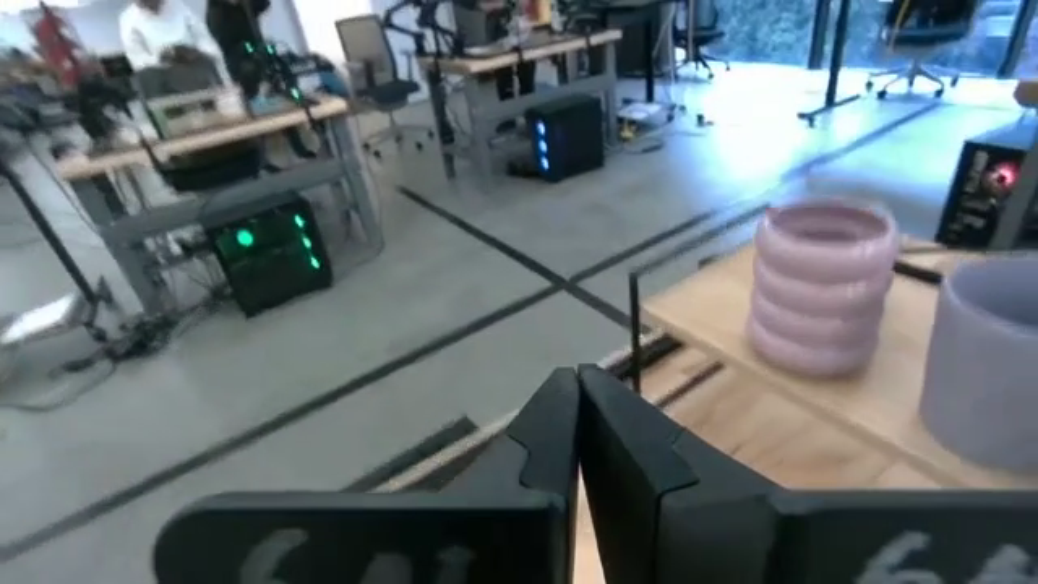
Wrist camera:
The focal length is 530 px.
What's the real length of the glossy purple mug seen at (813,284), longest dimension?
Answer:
0.125 metres.
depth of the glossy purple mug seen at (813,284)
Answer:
0.339 metres.
